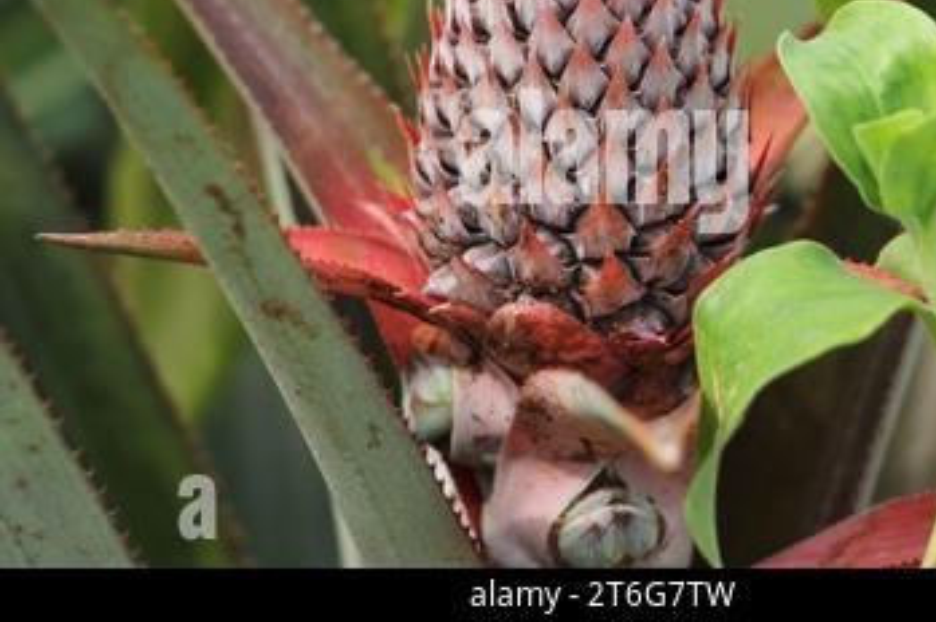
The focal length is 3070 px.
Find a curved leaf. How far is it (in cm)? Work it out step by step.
Pixel: (771, 344)
Opposite edges: (687, 521), (830, 253)
Apparent span = √((830 − 687)² + (521 − 253)²) = 304 px
Physical span ≈ 6.5 cm
Distance = focal length × physical span ÷ apparent span = 3070 × 6.5 ÷ 304 = 65.6 cm
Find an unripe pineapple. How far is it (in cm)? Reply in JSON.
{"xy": [575, 116], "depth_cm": 72.2}
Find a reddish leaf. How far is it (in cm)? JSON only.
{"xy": [867, 537], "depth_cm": 76.5}
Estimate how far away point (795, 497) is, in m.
0.859
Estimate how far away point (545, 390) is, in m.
0.732
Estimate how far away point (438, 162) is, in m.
0.744
